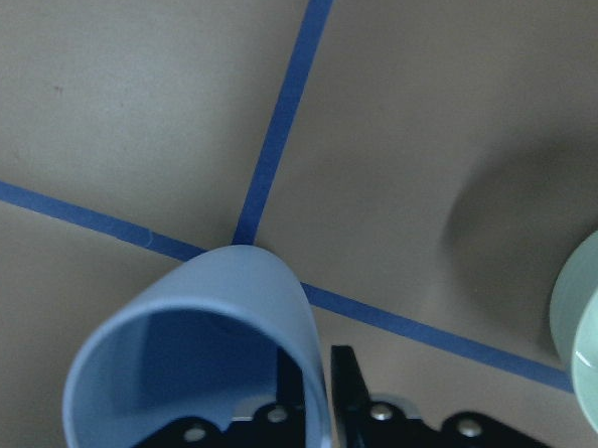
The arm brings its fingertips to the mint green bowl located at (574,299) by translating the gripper 10.9 cm right, 1.6 cm up and 3.4 cm forward.
